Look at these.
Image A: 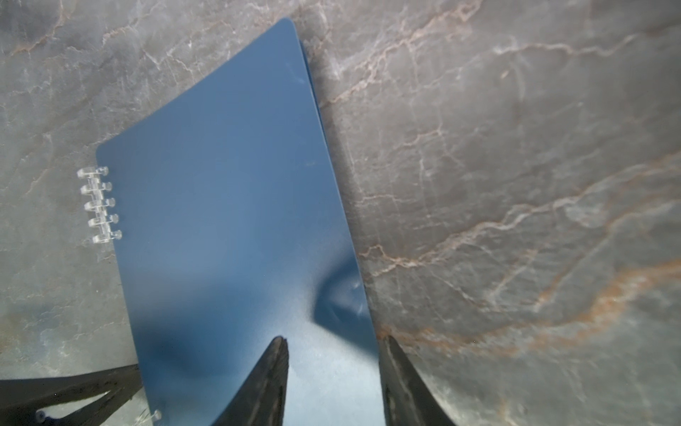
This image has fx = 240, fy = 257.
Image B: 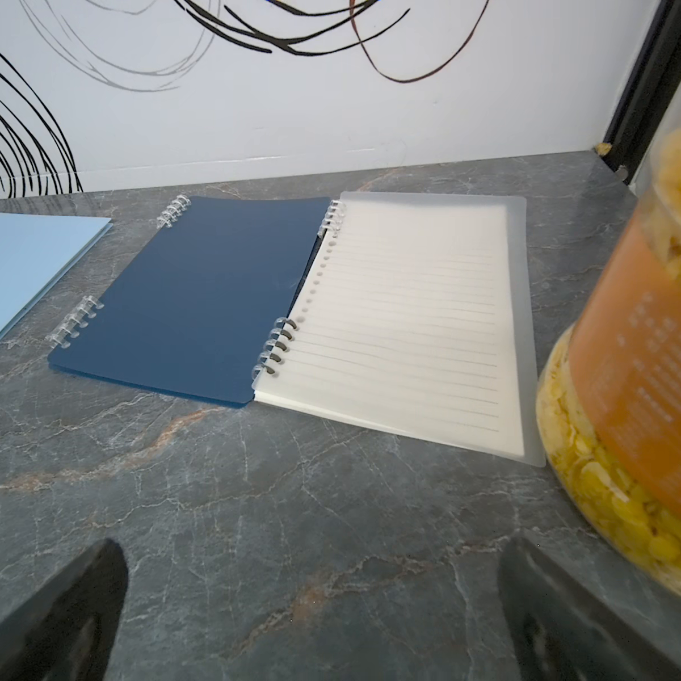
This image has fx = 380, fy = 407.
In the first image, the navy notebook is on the left.
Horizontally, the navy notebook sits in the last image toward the left.
